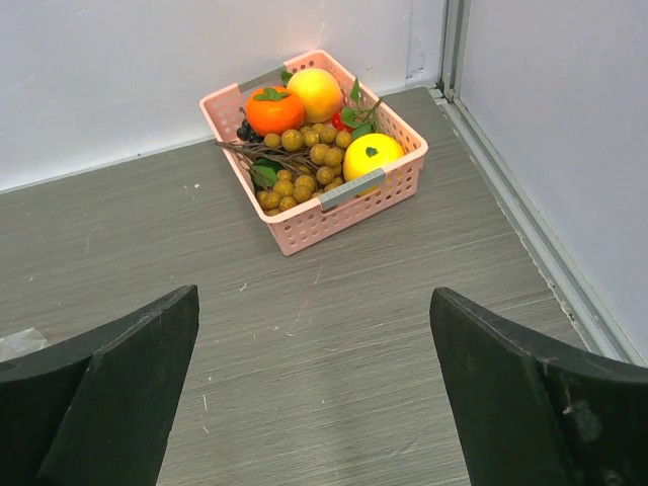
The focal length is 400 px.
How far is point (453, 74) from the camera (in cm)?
64.4
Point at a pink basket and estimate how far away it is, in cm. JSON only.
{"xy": [300, 227], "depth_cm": 45.7}
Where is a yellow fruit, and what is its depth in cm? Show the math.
Position in the image: (316, 86)
Endpoints: (304, 69), (330, 117)
Size in the image = sqrt((330 - 304)^2 + (117 - 69)^2) = 55 px
Physical size: about 7.7 cm
Depth = focal length * physical size / size in the image = 400 * 7.7 / 55 = 56.0 cm
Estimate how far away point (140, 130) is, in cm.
67.0
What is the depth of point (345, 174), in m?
0.490
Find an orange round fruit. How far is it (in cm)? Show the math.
Position in the image: (273, 108)
Endpoints: (246, 115), (303, 105)
Size in the image = sqrt((303 - 246)^2 + (115 - 105)^2) = 58 px
Physical size: about 7.9 cm
Depth = focal length * physical size / size in the image = 400 * 7.9 / 58 = 54.5 cm
